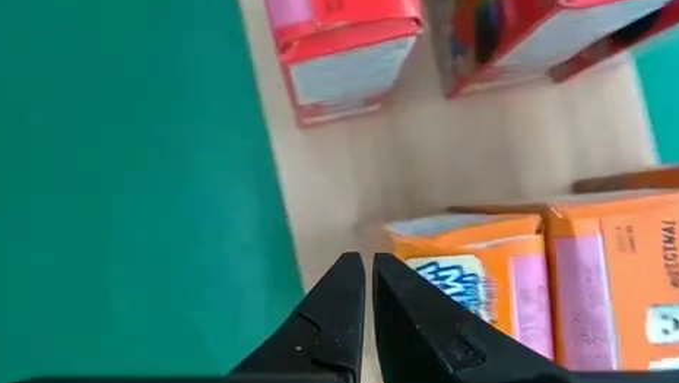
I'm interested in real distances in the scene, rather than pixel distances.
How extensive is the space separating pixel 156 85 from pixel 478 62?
0.647ft

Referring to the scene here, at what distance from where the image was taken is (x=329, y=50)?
5.15 inches

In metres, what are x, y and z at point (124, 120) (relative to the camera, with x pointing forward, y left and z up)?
(0.294, 0.133, 0.044)

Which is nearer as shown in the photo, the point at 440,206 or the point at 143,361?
the point at 440,206

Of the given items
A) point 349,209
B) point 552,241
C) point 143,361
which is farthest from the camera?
point 143,361

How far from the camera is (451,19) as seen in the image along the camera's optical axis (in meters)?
0.215

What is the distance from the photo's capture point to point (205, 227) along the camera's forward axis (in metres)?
0.291

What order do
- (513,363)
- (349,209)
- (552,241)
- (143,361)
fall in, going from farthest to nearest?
1. (143,361)
2. (349,209)
3. (552,241)
4. (513,363)

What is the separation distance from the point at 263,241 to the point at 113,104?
0.416 feet

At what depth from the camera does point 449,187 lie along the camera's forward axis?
249 mm

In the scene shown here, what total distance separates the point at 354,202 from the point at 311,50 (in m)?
0.126

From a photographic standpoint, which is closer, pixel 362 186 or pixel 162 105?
pixel 362 186

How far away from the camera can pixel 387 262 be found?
9.9 cm

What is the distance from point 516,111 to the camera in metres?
0.251

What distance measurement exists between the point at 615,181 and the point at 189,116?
0.771 ft

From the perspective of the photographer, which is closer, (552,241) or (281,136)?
(552,241)

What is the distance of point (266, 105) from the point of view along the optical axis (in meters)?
0.250

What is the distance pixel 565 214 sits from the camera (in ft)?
0.446

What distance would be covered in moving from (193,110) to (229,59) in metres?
0.039

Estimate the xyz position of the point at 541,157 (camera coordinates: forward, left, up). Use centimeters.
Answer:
(25.0, -10.5, 1.8)

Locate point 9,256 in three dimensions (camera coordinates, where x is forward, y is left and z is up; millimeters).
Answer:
(289, 204, -40)

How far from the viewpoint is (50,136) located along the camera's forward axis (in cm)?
29.3

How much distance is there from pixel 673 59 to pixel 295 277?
271 mm
